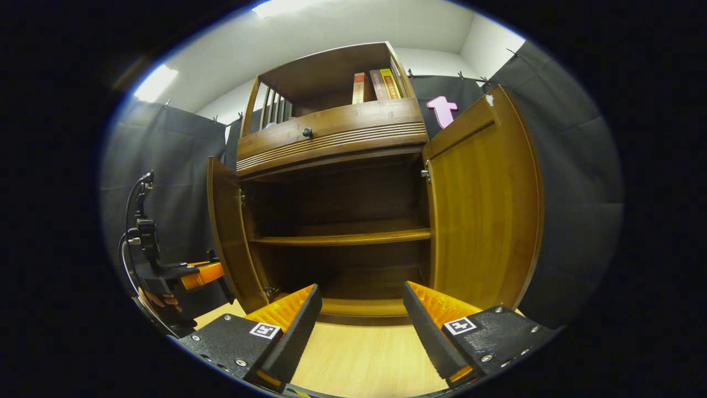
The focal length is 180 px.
> Which is closer: the point at (x=290, y=153), the point at (x=282, y=201)?
point at (x=290, y=153)
> In terms of depth, which comes first from the camera: the point at (x=477, y=167) or the point at (x=351, y=273)?
point at (x=477, y=167)
> Give me the range from the camera to the point at (x=294, y=78). (Unit: mm)
614
> Would the point at (x=330, y=124) be more than 800 millimeters from the camera in this shot? Write 1 for yes and 0 for no.
0
> distance camera the point at (x=359, y=267)
(Unit: mm)
881
> If you stretched a string from the point at (x=294, y=78) straight to the point at (x=290, y=153), how long would it be (mm)?
570
